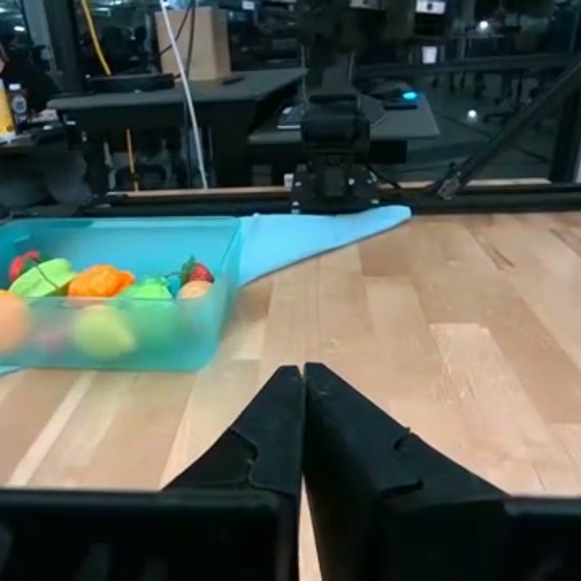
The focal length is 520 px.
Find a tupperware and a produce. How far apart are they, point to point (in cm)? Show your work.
Tupperware: at (86, 330), depth ≈ 39.3 cm
Produce: at (100, 283), depth ≈ 46.2 cm
Difference across the image ≈ 3.8 cm
Depth difference = 46.2 − 39.3 = 6.9 cm
Distance = √(difference across the image² + depth difference²) = √(3.8² + 6.9²) = 7.9 cm
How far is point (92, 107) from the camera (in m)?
1.056
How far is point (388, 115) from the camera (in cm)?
108.9
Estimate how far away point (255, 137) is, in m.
0.996
